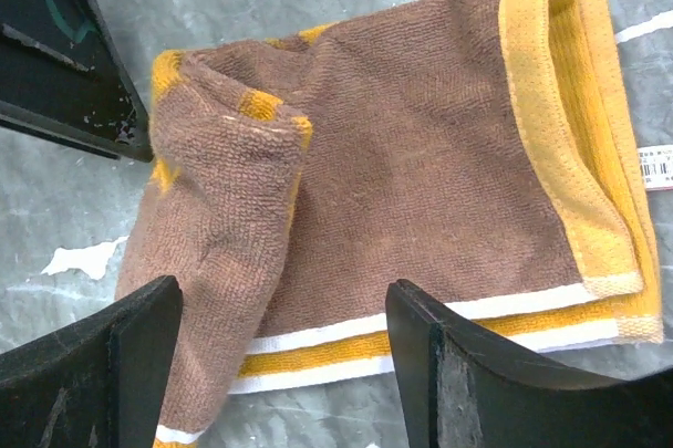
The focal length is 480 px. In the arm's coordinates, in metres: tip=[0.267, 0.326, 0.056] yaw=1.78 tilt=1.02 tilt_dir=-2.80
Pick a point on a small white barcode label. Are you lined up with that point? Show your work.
Small white barcode label: at (672, 172)
Going straight down, the gripper lands at: (302, 290)
Error right in the picture ≈ 0.133 m
Error up in the picture ≈ 0.042 m
Picture right, in the arm's axes = (cos(yaw), sin(yaw)) = (cos(1.78), sin(1.78)) = (-0.208, 0.978)
Picture up, in the arm's axes = (-sin(yaw), cos(yaw)) = (-0.978, -0.208)
Move = error right × picture right + error up × picture up = 0.133 × (-0.208, 0.978) + 0.042 × (-0.978, -0.208) = (-0.069, 0.121) m
Goal = tip + move = (0.267, 0.326) + (-0.069, 0.121) = (0.198, 0.447) m
Length of the move = √((-0.069)² + 0.121²) = 0.139 m
Lined up (within 0.02 m)? 0.139 ≥ 0.02, so no
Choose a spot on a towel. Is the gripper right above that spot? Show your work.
Towel: at (397, 144)
Going straight down, the gripper lands at: (302, 290)
Error right in the picture ≈ 0.037 m
Error up in the picture ≈ 0.053 m
Picture right, in the arm's axes = (cos(yaw), sin(yaw)) = (cos(1.78), sin(1.78)) = (-0.208, 0.978)
Picture up, in the arm's axes = (-sin(yaw), cos(yaw)) = (-0.978, -0.208)
Move = error right × picture right + error up × picture up = 0.037 × (-0.208, 0.978) + 0.053 × (-0.978, -0.208) = (-0.060, 0.025) m
Goal = tip + move = (0.267, 0.326) + (-0.060, 0.025) = (0.207, 0.351) m
Length of the move = √((-0.060)² + 0.025²) = 0.065 m
Lined up (within 0.02 m)? 0.065 ≥ 0.02, so no
